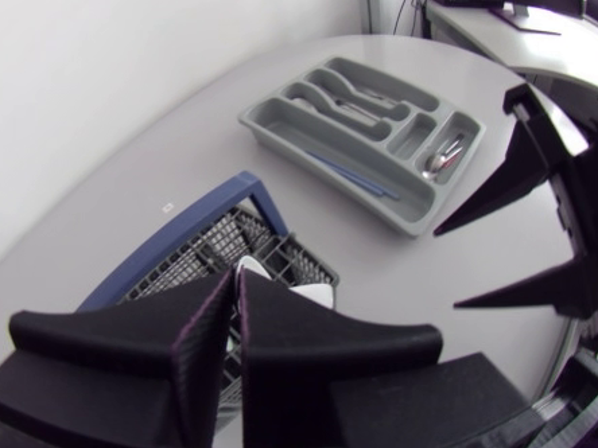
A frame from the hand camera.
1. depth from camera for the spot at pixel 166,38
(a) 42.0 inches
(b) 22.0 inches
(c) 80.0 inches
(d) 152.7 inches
b
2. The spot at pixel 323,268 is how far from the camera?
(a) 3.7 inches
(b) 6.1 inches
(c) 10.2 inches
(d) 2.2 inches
c
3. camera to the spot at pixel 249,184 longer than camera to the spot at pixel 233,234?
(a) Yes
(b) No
b
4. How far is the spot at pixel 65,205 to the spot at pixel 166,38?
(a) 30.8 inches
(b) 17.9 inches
b
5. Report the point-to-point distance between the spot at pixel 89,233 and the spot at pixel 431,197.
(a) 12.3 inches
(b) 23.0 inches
b
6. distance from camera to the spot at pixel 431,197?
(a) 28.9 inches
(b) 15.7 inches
b
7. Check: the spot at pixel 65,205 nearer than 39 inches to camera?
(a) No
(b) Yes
b
